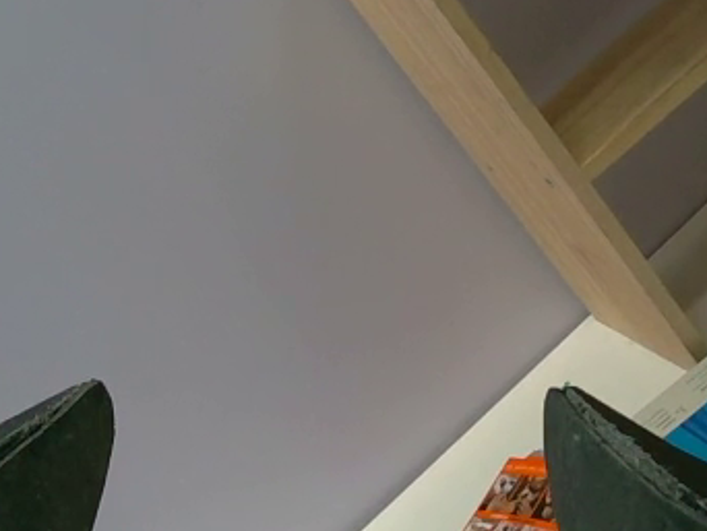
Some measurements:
the surface at (x=306, y=422) ↔ the surface at (x=170, y=42) distance: 14.6 inches
the surface at (x=135, y=166) → the surface at (x=327, y=3) length: 8.7 inches
the surface at (x=352, y=50) distance from the surface at (x=604, y=213): 11.1 inches
